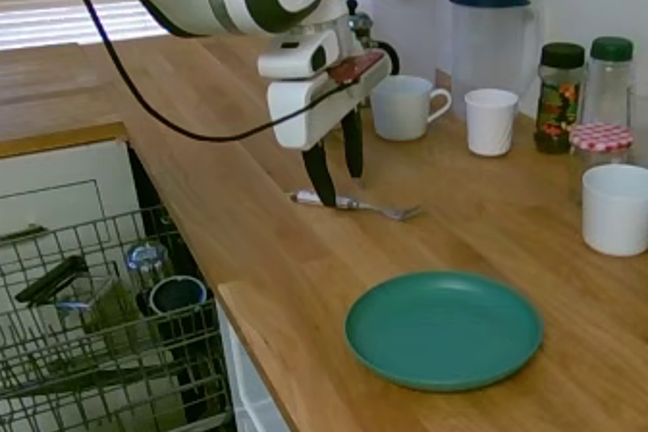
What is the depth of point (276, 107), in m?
0.821
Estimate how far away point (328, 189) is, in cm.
91.8
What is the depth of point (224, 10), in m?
0.733
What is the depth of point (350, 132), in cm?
96.7
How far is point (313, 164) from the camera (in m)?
0.896
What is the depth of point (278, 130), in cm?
83.4
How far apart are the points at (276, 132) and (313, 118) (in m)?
0.045
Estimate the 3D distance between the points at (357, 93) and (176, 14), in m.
0.246
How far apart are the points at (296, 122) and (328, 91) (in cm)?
8.1
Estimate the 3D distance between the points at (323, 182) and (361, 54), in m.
0.173
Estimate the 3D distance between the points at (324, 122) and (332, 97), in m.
0.035
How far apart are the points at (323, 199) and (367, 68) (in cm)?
18.2
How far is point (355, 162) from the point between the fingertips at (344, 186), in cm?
4.2
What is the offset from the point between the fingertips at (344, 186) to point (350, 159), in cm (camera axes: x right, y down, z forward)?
0.6, -3.9, 2.1
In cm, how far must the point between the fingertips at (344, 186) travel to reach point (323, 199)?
4.9
